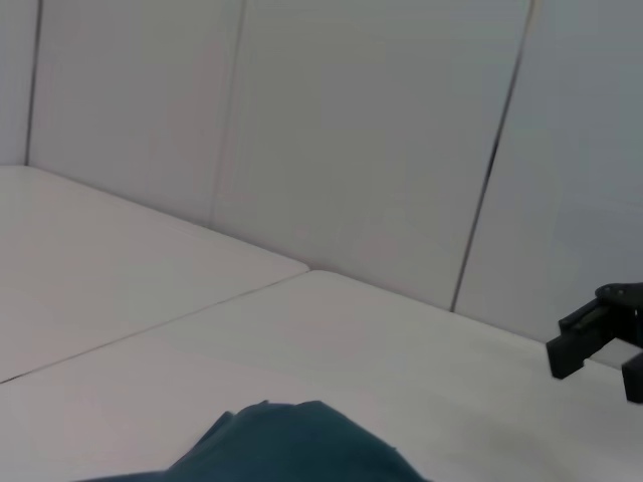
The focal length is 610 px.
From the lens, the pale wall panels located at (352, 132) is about 80.4 cm away.
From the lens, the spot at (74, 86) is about 100.5 cm away.
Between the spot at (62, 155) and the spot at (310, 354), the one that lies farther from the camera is the spot at (62, 155).
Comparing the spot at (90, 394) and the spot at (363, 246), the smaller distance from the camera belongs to the spot at (90, 394).
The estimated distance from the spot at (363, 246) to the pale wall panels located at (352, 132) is 15.2 cm.
